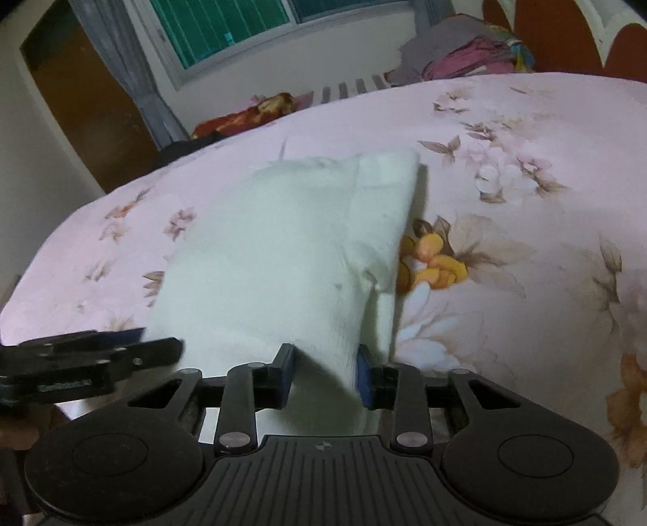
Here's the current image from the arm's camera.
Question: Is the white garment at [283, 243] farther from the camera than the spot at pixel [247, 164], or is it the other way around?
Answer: The spot at pixel [247, 164]

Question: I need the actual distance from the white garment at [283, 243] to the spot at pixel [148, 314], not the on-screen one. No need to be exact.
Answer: 17 cm

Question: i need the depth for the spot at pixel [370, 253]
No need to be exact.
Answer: 17 cm

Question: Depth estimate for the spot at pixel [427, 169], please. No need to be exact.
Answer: 26 cm

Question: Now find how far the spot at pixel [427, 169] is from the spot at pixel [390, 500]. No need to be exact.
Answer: 28 cm

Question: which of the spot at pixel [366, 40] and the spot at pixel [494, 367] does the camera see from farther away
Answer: The spot at pixel [366, 40]

